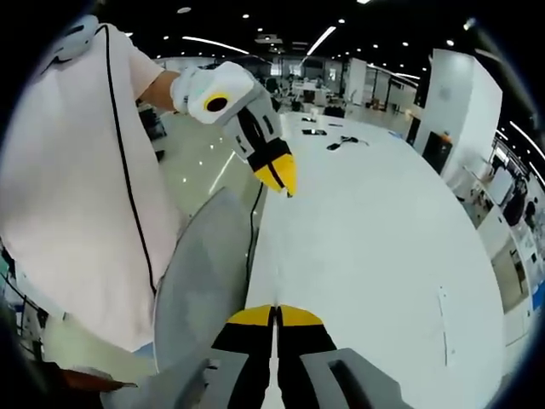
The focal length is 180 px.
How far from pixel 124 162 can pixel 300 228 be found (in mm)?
463

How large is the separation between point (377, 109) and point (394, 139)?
580.5cm

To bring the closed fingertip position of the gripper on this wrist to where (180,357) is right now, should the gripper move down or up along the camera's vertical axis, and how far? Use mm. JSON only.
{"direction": "down", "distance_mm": 161}

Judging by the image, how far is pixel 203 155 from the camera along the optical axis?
3.018 m

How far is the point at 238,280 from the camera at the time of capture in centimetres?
41.4

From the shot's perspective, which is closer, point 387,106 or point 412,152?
point 412,152

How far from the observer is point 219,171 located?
2.634m

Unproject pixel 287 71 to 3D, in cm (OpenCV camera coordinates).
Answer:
(49.7, -520.5, 470.0)

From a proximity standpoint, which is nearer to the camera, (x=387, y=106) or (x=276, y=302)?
(x=276, y=302)

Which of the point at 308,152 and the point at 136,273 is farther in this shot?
the point at 308,152

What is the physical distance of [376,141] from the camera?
3.645 ft

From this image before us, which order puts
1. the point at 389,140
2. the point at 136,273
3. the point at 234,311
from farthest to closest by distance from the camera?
the point at 389,140 > the point at 234,311 > the point at 136,273

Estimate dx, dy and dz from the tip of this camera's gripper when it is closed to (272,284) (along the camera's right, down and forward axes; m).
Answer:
(-0.012, 0.098, 0.281)

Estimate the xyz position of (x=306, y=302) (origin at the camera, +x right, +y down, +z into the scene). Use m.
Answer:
(0.077, 0.189, 0.378)

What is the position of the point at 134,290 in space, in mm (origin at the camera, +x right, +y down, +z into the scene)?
(-209, 108, 197)

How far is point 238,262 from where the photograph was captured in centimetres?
43.8

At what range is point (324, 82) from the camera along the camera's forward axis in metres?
4.891

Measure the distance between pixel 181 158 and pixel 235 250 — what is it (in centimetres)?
325.0

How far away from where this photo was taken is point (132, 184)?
198 mm

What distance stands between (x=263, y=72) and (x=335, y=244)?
6.730 metres

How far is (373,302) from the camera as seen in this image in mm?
365

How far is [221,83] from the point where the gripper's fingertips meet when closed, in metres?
0.206

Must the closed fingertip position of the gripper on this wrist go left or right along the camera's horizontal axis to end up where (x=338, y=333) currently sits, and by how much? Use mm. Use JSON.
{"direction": "right", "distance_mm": 133}

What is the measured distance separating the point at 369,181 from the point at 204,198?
1994mm

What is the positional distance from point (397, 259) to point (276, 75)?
6.742m

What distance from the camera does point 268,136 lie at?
19.7 centimetres

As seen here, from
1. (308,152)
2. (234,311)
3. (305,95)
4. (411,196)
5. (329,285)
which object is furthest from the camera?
(305,95)
